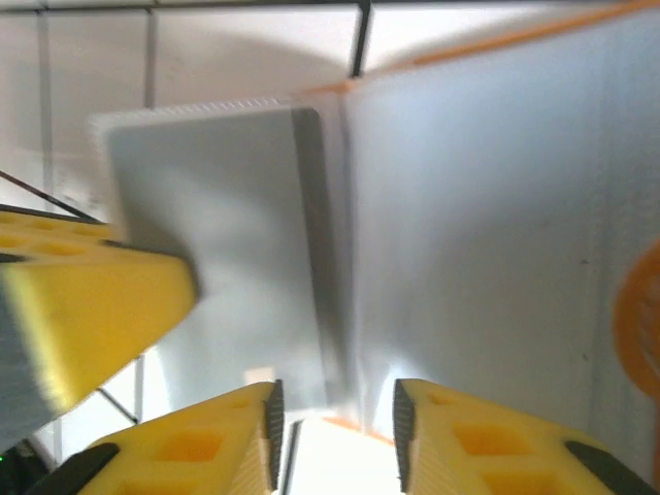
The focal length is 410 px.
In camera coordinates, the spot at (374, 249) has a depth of 11.6 centimetres.
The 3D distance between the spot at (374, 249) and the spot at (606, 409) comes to 6.6 centimetres.
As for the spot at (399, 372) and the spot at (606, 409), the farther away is the spot at (399, 372).
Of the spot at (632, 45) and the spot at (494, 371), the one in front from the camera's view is the spot at (632, 45).
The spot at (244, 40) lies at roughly 13.3 centimetres from the camera.
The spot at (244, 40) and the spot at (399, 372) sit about 11.6 centimetres from each other.
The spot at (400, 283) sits 11.3 centimetres from the camera.
